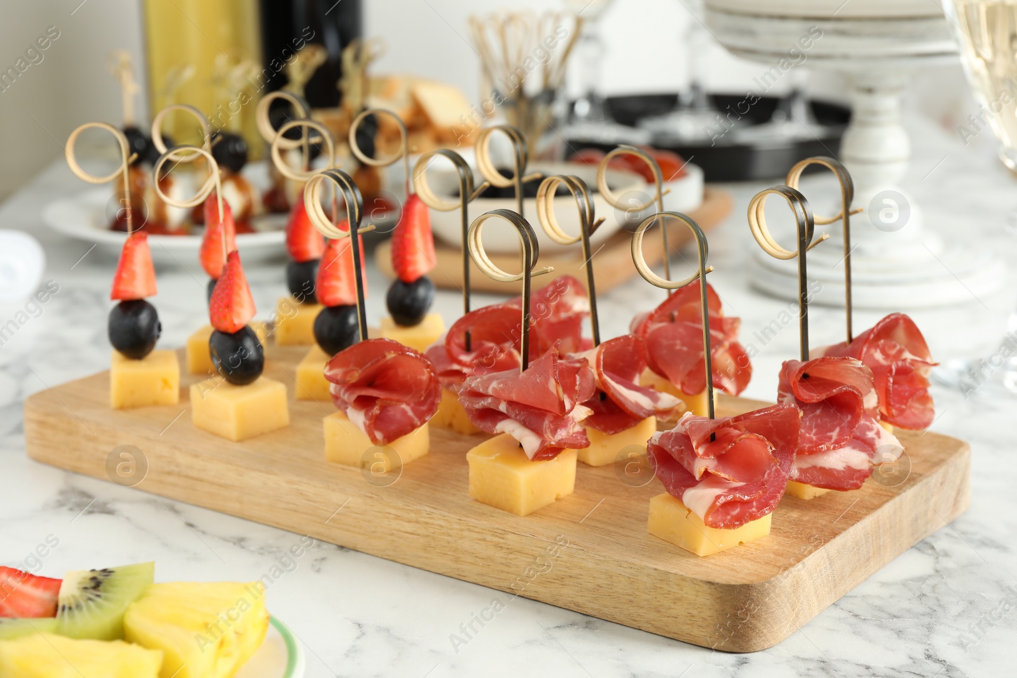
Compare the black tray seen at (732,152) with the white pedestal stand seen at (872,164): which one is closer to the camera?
The white pedestal stand, it seems.
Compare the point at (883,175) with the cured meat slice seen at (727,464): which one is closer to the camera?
The cured meat slice seen at (727,464), it seems.
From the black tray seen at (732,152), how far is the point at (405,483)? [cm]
Best guess: 55.0 cm.
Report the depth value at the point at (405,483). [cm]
About 62.4 cm from the camera.
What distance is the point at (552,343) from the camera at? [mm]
About 679 mm from the camera.
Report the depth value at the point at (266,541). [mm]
Maybe 628 mm.
